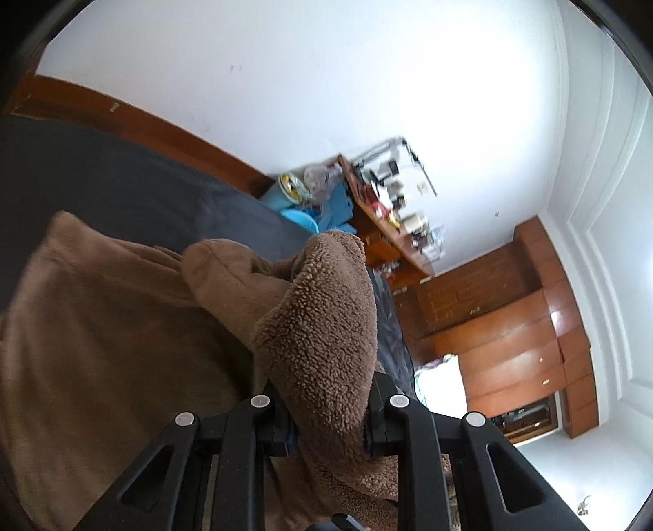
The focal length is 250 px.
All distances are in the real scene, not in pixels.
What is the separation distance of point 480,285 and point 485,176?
8.106ft

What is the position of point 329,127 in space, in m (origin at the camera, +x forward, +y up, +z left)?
(1.369, 0.997, 0.004)

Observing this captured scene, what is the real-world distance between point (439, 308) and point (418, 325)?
0.674 m

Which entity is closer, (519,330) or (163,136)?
(163,136)

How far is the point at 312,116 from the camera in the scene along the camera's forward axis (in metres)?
1.274

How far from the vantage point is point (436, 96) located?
119.0 centimetres

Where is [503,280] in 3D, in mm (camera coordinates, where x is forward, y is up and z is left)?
(3624, 90, -3012)

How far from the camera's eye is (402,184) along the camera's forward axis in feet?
6.503

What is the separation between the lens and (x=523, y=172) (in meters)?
1.934

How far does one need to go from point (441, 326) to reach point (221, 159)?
422.4 cm

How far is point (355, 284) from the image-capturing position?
0.325ft

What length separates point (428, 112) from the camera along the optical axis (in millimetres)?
1325

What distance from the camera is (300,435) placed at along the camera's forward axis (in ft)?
0.248

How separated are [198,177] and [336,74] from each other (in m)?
1.264

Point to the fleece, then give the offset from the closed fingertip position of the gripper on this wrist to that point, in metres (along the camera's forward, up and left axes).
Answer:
(318,326), offset (-0.049, 0.021, 0.003)

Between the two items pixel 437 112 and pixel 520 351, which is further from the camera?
pixel 520 351

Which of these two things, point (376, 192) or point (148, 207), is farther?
point (376, 192)

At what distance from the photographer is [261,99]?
108.6 centimetres
